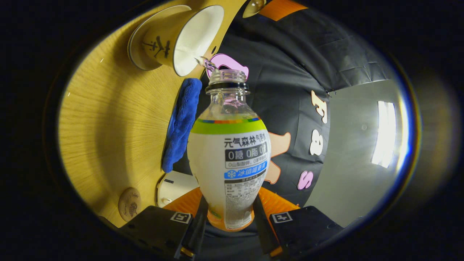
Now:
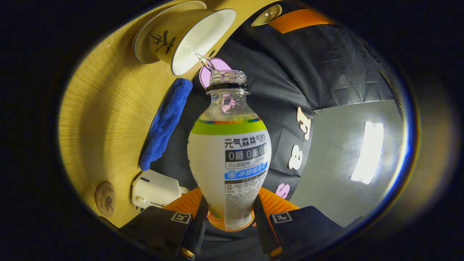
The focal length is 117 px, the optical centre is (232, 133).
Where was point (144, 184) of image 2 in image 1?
[168, 185]
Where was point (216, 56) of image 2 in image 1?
[218, 51]
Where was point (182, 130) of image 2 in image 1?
hidden
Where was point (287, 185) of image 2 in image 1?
[310, 173]
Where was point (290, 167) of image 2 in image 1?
[312, 153]
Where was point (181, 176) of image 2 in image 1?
hidden
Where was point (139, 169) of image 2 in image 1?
[162, 172]
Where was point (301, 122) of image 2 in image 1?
[317, 106]
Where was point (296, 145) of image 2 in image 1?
[315, 130]
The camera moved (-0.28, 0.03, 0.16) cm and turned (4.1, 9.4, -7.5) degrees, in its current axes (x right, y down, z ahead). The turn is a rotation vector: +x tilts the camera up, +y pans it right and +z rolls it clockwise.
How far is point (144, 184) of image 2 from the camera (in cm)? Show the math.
Match in image 1: (168, 185)
Lens distortion: too large to triangulate
Depth by eye ≈ 17.8 cm
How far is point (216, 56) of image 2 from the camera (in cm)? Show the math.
Match in image 1: (218, 51)
Lens distortion: too large to triangulate
Depth by eye ≈ 48.4 cm
